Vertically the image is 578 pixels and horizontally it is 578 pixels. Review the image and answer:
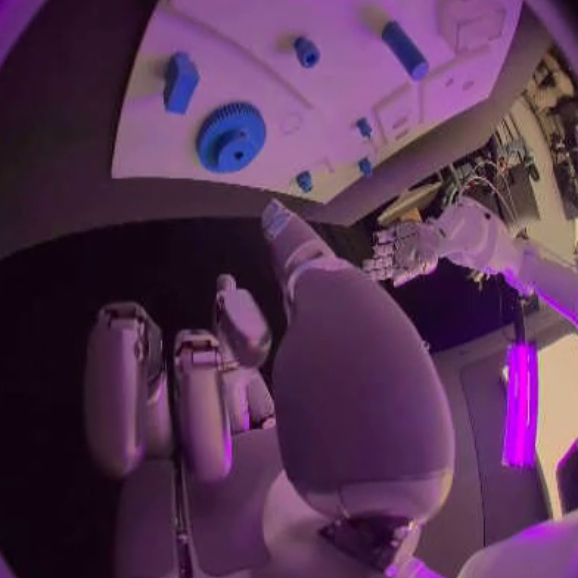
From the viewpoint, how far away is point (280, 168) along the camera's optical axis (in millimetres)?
242

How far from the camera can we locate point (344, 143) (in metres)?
0.246

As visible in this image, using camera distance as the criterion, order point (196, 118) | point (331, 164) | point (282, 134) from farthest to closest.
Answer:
point (331, 164), point (282, 134), point (196, 118)

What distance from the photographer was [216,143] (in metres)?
0.141

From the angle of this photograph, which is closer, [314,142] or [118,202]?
[118,202]

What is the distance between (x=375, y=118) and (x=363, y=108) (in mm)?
34

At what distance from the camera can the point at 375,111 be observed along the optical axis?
19.3 centimetres

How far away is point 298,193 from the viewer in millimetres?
331

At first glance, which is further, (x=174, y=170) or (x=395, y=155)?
(x=395, y=155)

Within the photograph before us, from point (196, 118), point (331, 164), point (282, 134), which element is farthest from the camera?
point (331, 164)

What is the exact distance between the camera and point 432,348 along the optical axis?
216.5 cm

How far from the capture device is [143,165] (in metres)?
0.129

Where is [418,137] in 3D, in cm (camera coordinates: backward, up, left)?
(-29.0, 23.1, -24.0)

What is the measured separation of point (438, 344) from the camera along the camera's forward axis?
2129 mm

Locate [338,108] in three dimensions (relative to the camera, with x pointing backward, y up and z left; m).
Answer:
(-0.179, 0.156, -0.053)

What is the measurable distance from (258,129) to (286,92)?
1.40 inches

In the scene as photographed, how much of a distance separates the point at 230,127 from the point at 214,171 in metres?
0.041

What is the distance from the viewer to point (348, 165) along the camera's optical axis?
31.1 centimetres

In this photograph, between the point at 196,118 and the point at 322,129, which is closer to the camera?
the point at 196,118

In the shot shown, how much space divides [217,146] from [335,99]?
0.401ft

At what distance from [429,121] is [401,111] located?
0.329 feet

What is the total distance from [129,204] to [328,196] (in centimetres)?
35.8

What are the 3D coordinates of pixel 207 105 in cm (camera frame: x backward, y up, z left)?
(-11.8, 11.1, 5.9)
